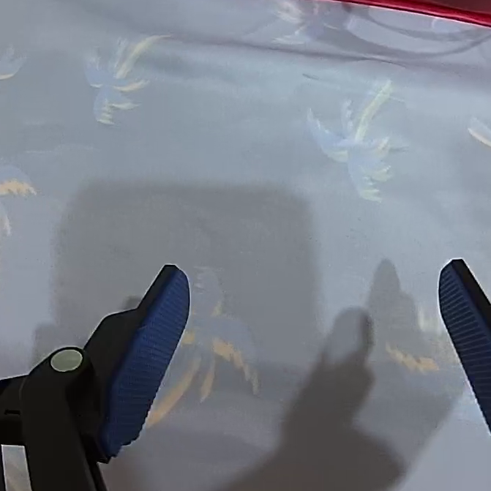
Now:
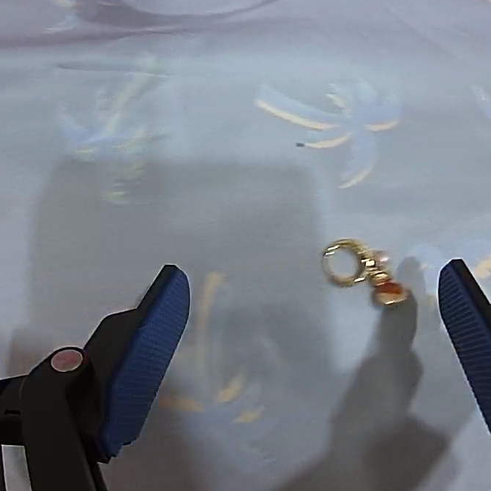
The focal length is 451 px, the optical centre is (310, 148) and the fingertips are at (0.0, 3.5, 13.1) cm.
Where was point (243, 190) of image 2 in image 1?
[464, 198]
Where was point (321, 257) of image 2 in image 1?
out of view
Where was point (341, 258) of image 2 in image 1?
out of view
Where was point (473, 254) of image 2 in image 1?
out of view
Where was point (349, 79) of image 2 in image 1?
out of view
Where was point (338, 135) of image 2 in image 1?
out of view
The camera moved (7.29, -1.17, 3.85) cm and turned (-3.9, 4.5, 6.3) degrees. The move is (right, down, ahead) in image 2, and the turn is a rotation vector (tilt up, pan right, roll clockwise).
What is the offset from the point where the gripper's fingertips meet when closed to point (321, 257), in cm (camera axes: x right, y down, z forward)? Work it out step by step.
Match in image 1: out of view, so can't triangulate
Depth ~ 13.7 cm
Right of the camera = (x - centre x) * depth / focal length = (321 - 310) * 13.7 / 451 = 0.3 cm
Down from the camera = (y - centre y) * depth / focal length = (257 - 148) * 13.7 / 451 = 3.3 cm
Offset = (right, down, depth) - fingertips = (0.3, 3.3, 13.7) - (0.0, 3.5, 13.1) = (0.3, -0.2, 0.6) cm
Would the fingertips close on that exact spot? maybe
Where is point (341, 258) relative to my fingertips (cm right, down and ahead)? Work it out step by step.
Match in image 1: out of view, so can't triangulate
Depth ~ 13.8 cm
Right of the camera = (x - centre x) * depth / focal length = (341 - 310) * 13.8 / 451 = 0.9 cm
Down from the camera = (y - centre y) * depth / focal length = (258 - 148) * 13.8 / 451 = 3.4 cm
Offset = (right, down, depth) - fingertips = (0.9, 3.4, 13.8) - (0.0, 3.5, 13.1) = (0.9, -0.1, 0.7) cm
Would the fingertips close on that exact spot? maybe
